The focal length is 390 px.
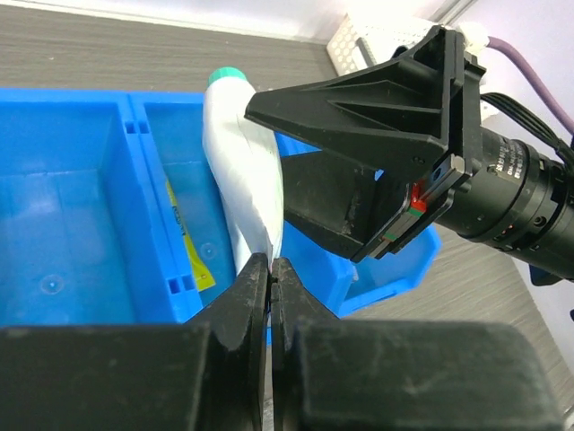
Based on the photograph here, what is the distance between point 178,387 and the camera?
0.03 meters

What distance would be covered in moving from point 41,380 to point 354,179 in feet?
0.67

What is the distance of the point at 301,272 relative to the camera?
40.0 centimetres

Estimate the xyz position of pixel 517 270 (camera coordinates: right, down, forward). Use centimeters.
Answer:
(41.7, 10.0, 71.1)

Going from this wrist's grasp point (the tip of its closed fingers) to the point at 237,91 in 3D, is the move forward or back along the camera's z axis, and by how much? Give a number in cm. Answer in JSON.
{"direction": "forward", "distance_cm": 3.5}

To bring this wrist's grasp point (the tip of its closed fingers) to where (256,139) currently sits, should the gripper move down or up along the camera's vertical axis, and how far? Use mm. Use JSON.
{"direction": "up", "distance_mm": 53}

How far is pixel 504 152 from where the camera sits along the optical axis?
0.19 meters

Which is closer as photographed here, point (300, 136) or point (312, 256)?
point (300, 136)

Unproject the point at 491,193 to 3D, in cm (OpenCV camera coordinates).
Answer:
(9.9, -1.1, 19.0)

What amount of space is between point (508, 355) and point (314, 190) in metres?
0.18

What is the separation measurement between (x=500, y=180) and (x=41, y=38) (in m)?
0.48

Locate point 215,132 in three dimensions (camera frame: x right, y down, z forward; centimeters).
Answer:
(-3.2, -3.8, 17.5)

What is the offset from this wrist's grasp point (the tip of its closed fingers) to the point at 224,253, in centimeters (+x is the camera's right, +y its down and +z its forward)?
(-6.2, 2.4, 28.0)

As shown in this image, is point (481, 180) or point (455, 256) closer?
point (481, 180)

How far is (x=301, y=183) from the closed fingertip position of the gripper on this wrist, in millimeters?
73

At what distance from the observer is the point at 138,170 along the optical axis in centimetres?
30.0

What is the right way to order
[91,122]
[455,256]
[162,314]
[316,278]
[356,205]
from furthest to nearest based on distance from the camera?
[455,256] > [316,278] > [91,122] > [162,314] > [356,205]

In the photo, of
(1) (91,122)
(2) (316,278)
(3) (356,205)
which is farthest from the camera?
(2) (316,278)

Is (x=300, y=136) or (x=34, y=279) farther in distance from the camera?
(x=34, y=279)

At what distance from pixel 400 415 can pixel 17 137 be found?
0.37m

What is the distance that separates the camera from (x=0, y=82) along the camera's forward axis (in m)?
0.38

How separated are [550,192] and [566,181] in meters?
0.01

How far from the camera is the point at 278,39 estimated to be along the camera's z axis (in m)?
0.64

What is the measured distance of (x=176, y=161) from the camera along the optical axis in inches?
17.14

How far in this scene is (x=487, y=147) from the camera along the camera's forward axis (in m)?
0.19

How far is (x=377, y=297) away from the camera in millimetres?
447
